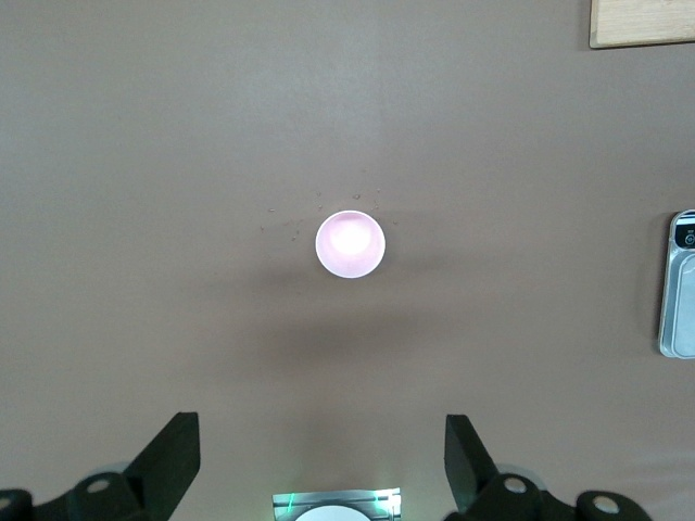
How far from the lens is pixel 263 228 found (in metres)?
0.543

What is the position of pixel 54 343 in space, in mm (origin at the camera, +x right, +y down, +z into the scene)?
(-409, 108, 576)

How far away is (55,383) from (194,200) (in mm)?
337

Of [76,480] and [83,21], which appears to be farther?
[76,480]

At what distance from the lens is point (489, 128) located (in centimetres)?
51.8

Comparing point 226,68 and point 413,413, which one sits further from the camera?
point 413,413

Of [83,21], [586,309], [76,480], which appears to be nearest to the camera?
[83,21]

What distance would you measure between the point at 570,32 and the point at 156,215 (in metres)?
0.553

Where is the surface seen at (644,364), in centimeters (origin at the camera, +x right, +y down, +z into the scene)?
(41.8, 14.1, 59.4)

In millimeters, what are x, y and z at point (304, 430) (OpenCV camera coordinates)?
(-67, 241, 611)

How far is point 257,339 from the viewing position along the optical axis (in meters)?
0.578

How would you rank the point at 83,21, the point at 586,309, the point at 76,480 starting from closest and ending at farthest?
the point at 83,21 → the point at 586,309 → the point at 76,480

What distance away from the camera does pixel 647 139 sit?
1.718 ft

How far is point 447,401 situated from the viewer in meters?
0.603

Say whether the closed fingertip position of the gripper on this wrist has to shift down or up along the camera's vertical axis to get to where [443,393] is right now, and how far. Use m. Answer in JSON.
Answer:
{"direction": "down", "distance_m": 0.121}

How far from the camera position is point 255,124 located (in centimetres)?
51.3

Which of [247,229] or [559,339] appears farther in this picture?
[559,339]

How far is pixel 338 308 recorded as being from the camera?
0.570 m

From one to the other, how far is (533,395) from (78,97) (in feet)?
2.349

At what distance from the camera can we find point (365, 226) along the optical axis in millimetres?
519

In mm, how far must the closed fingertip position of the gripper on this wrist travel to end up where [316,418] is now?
472

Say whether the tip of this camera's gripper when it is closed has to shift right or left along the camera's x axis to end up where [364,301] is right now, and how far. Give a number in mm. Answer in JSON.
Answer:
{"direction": "right", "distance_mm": 28}

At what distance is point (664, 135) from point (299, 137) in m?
0.456

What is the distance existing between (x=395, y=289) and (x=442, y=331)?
3.53 inches

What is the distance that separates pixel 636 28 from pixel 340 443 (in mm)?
657

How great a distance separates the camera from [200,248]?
1.798 feet

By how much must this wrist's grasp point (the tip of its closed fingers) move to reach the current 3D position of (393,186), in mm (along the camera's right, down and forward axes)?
(64, -162, 369)
